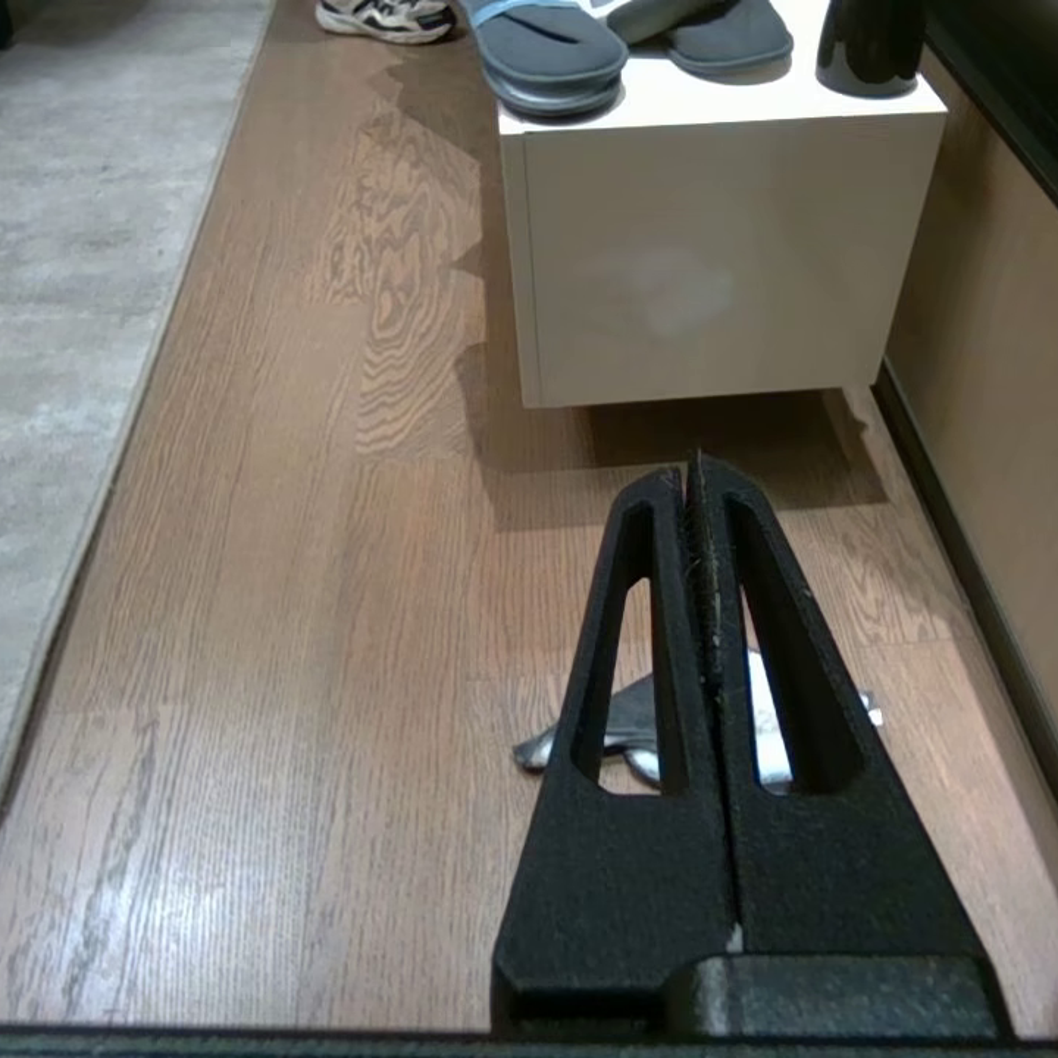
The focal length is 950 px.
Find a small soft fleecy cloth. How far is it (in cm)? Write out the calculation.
Location: (551, 53)
Endpoints: (481, 58), (626, 58)
Span in pixels = 626 − 481 = 145 px
Actual span ≈ 12.3 cm
Distance = focal length × actual span / span in pixels = 950 × 12.3 / 145 = 80.6 cm
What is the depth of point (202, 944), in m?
0.722
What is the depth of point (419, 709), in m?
0.865
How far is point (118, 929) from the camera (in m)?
0.728
